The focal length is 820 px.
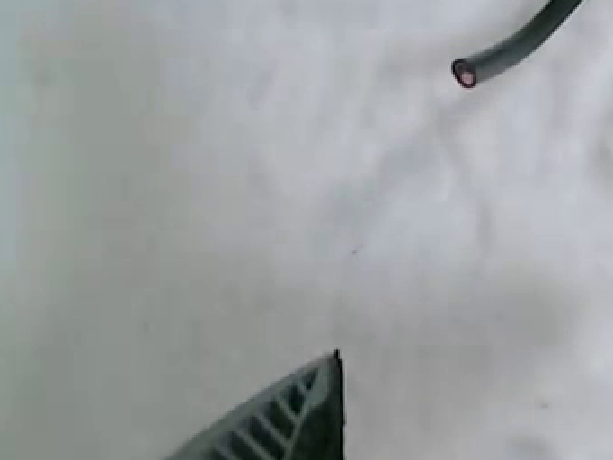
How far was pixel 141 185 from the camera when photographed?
172mm

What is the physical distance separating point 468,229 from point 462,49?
0.117ft

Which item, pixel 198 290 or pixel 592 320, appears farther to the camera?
pixel 198 290

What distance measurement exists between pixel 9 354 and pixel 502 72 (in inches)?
4.53

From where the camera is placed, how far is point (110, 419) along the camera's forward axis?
167mm

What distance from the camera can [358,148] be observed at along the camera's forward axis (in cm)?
16.1

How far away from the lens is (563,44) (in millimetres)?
154

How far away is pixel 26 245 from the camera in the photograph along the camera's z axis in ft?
0.581

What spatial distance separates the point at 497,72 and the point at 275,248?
5.5 cm

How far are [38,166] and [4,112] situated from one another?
15mm

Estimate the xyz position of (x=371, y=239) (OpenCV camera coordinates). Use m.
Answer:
(0.013, 0.002, 0.158)

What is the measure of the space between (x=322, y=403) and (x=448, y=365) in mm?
42

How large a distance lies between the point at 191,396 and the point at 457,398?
0.171ft

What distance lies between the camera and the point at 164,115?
173 millimetres

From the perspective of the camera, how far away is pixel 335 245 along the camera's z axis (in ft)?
0.524

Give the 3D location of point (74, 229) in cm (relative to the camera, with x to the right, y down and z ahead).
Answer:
(-4.8, 0.0, 17.5)

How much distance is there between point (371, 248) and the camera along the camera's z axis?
158 millimetres

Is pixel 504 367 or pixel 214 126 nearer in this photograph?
pixel 504 367

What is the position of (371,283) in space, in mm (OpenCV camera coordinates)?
(12, 10, 157)

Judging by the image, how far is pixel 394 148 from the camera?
15.9 cm

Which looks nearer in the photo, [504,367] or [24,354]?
[504,367]
